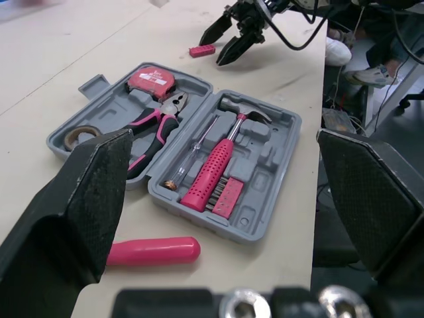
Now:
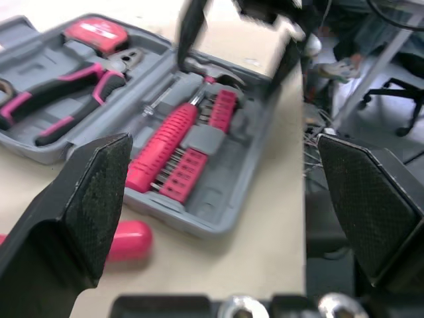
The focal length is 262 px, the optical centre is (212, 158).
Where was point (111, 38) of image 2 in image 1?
[163, 84]
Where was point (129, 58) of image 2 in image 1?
[178, 101]
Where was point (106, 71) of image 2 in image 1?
[164, 115]
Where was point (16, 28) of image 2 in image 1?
[96, 85]
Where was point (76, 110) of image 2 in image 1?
[147, 149]
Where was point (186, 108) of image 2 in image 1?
[225, 143]
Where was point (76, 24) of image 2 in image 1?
[136, 74]
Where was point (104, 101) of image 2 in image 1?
[165, 141]
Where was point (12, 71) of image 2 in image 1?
[95, 118]
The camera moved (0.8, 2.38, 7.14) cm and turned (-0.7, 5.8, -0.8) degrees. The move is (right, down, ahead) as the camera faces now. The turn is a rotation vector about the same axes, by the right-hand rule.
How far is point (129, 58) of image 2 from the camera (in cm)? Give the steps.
In image 1: (178, 101)
Lens distortion: small
Corrected for the turn = (178, 101) rotated by (0.7, -5.8, 0.8) degrees = (151, 96)
Disparity in y = 96 - 58 = 38 px
Pixels from centre = 96 - 158 = -62 px
Depth = (focal length * move down - pixels from centre * move ahead) / disparity = (262 * 2.38 - (-62) * 7.14) / 38 = (623.56 - (-442.68)) / 38 = 1066.24 / 38 = 28.1 cm
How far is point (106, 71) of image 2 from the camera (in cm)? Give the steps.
In image 1: (164, 115)
Lens distortion: small
Corrected for the turn = (164, 115) rotated by (0.7, -5.8, 0.8) degrees = (136, 110)
Disparity in y = 110 - 71 = 39 px
Pixels from centre = 110 - 158 = -48 px
Depth = (focal length * move down - pixels from centre * move ahead) / disparity = (262 * 2.38 - (-48) * 7.14) / 39 = (623.56 - (-342.72)) / 39 = 966.28 / 39 = 24.8 cm
